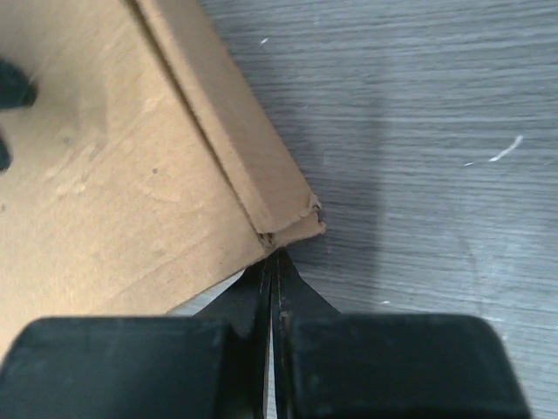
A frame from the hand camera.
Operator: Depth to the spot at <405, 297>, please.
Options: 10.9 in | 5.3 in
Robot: 5.3 in
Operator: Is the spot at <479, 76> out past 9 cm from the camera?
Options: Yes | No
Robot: Yes
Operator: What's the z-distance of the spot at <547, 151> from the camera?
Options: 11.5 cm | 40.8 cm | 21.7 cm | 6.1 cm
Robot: 11.5 cm
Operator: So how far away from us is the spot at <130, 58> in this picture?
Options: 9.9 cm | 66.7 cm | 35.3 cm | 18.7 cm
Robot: 9.9 cm
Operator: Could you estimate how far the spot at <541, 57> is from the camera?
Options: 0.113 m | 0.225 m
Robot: 0.113 m
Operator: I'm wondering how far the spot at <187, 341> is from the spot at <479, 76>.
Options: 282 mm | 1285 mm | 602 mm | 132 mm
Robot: 132 mm
